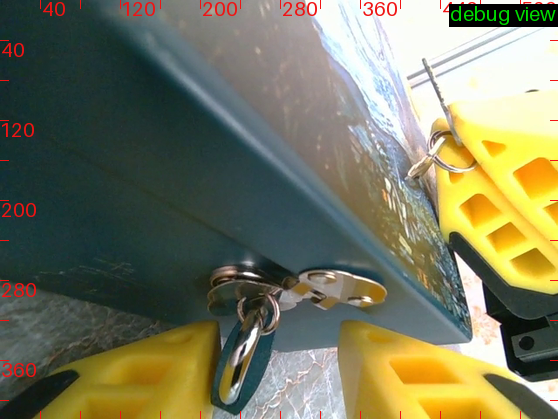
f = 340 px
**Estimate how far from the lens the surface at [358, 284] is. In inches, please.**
2.5

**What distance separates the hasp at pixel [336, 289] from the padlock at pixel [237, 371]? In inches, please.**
1.1

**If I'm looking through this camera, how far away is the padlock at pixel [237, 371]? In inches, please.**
2.8

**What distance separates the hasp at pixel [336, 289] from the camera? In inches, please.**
2.6

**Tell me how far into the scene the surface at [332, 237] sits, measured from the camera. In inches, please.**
2.1

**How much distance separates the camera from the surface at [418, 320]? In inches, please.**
3.4

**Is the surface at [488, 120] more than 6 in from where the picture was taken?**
nope

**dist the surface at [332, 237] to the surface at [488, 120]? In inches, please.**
3.1

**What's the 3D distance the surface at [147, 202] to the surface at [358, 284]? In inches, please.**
1.6

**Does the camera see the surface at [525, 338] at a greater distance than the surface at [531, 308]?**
yep

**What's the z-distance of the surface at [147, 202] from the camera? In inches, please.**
1.9

